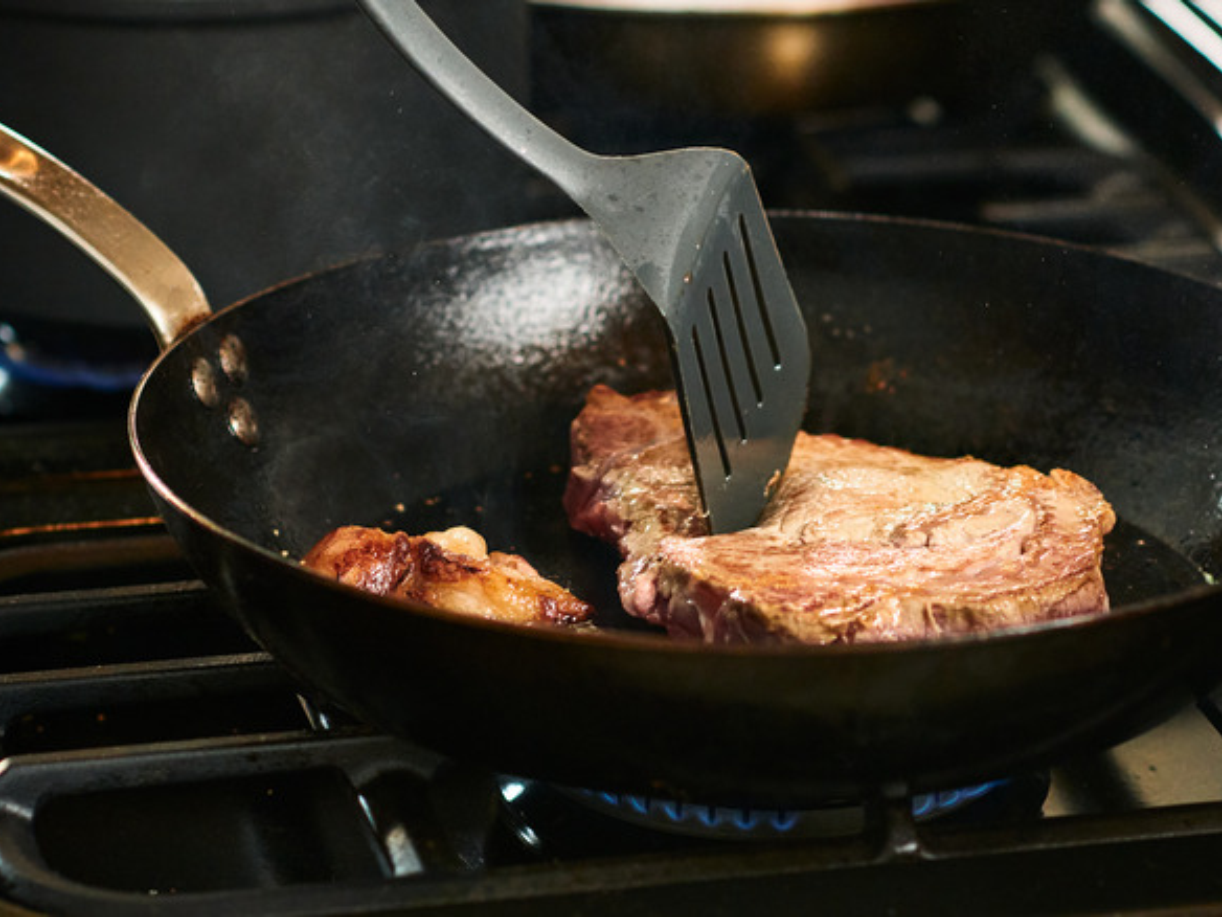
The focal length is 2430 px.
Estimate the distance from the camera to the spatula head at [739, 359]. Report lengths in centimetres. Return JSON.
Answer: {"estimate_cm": 61.1}
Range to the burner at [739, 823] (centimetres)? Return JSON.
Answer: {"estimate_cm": 53.8}
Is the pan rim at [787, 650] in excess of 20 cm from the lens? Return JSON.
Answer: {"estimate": true}
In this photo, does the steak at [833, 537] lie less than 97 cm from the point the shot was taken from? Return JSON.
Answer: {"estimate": true}
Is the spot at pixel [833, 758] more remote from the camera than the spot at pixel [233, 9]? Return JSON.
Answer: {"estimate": false}
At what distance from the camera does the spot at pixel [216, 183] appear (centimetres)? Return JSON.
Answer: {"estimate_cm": 67.7}
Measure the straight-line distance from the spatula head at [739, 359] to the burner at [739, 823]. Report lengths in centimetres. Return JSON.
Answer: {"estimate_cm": 12.9}
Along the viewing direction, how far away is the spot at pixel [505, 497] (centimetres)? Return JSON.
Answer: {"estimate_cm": 66.6}
